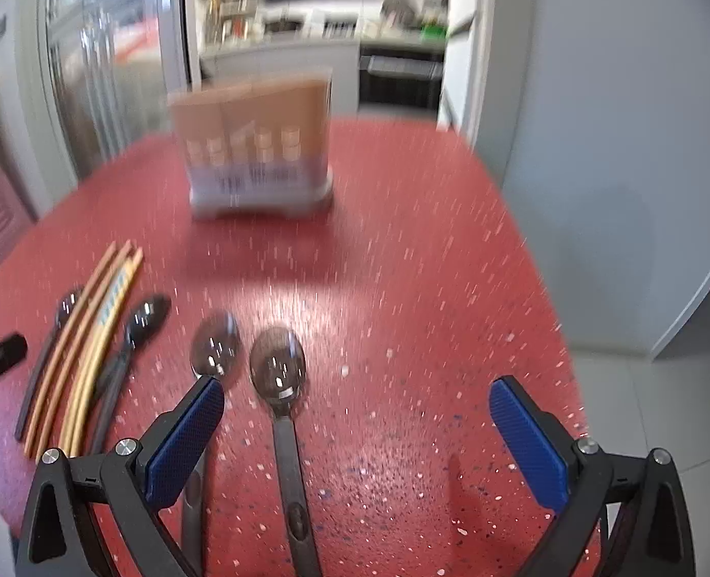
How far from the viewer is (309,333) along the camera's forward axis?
187mm

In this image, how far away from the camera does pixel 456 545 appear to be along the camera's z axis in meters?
0.099

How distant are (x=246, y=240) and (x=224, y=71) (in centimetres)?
226.8

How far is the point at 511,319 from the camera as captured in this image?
0.195m

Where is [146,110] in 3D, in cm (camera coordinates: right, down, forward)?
(-61.8, -52.6, 66.7)

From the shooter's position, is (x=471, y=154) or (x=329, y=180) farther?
(x=471, y=154)

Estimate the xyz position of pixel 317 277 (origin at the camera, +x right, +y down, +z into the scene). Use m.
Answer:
(-0.027, -0.008, 0.223)

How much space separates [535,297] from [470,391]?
10.3cm

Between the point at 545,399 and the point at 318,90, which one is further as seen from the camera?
the point at 318,90

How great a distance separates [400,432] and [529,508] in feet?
0.261

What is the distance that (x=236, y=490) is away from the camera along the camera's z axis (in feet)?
0.386

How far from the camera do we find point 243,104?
0.216 m

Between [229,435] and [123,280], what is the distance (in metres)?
0.170

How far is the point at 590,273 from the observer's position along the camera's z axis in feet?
1.790

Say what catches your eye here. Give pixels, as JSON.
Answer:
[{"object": "tiled floor", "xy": [661, 401]}]

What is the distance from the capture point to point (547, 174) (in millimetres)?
458

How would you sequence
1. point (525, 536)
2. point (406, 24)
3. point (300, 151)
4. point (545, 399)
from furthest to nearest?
point (406, 24)
point (300, 151)
point (545, 399)
point (525, 536)

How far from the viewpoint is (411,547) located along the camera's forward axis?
0.329 feet
